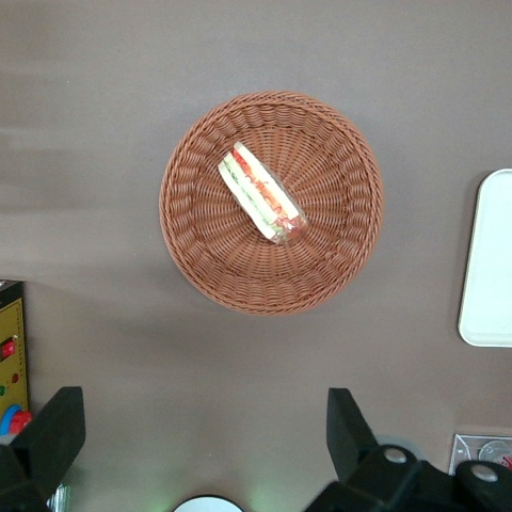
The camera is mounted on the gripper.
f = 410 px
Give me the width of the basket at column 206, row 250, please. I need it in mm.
292
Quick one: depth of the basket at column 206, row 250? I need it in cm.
59.9
